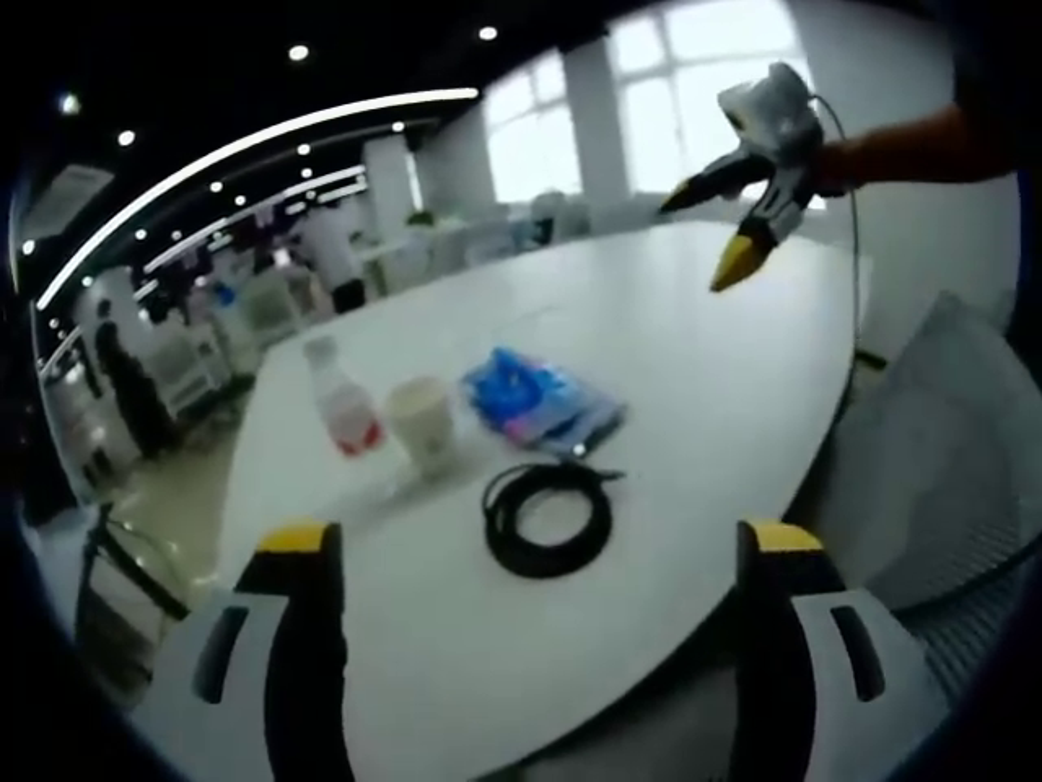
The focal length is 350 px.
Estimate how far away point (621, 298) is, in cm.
72.0
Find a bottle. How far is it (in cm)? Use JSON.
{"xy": [342, 399], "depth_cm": 26.4}
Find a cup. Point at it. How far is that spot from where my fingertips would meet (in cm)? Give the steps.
Where the fingertips would meet: at (528, 516), depth ≈ 12.4 cm
Cup: at (417, 411), depth ≈ 29.8 cm
Ahead = object depth - fingertip depth = 29.8 - 12.4 = 17.4 cm
Right of the fingertips ≈ -10.3 cm
Down from the fingertips ≈ -2.5 cm
Distance = √(ahead² + right² + down²) = √(17.4² + (-10.3)² + (-2.5)²) = 20.4 cm
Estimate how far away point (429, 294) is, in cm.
99.1
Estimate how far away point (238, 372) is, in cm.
253.0
